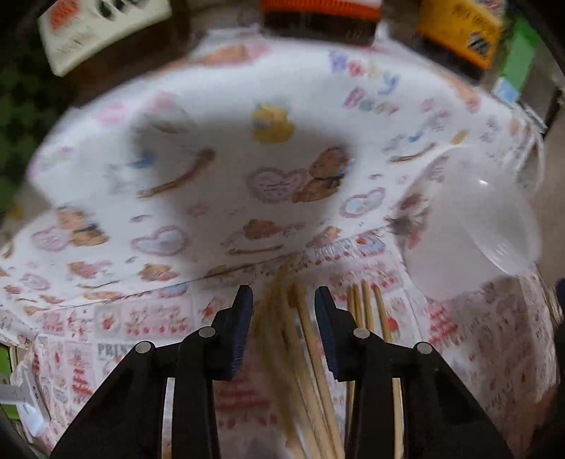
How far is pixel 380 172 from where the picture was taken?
11.7 centimetres

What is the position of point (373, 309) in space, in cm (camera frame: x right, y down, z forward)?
(7.4, 5.9, 15.5)

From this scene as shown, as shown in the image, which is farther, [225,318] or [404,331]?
[404,331]

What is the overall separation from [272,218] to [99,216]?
9.5 centimetres

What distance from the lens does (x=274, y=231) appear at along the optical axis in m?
0.140

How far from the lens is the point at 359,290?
163mm

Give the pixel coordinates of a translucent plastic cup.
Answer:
[469,226]

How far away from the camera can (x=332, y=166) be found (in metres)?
0.102

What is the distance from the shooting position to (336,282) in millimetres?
168

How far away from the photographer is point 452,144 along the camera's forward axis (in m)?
0.105

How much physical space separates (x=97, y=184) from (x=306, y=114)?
87mm

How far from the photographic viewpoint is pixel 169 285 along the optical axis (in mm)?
162

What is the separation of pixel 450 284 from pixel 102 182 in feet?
0.726

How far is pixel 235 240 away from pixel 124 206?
0.236 ft

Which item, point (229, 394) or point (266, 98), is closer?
point (266, 98)

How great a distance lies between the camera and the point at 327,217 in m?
0.144

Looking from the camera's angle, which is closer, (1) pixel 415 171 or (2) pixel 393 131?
(2) pixel 393 131

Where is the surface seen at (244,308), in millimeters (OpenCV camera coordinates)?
(-18, 36, 100)
